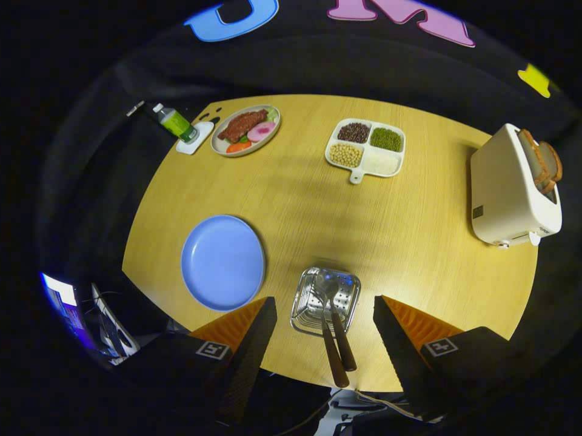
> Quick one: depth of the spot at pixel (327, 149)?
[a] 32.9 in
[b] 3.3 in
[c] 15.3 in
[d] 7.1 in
c
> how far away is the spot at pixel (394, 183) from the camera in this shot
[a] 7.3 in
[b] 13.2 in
b
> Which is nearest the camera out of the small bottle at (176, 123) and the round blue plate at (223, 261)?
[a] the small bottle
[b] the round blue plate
b
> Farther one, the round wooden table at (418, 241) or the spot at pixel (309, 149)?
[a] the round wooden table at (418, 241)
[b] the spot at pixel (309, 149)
b
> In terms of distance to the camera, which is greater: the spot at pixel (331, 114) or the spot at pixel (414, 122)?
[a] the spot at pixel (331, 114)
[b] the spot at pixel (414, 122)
a
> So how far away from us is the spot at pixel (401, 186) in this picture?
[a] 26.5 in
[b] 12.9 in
b
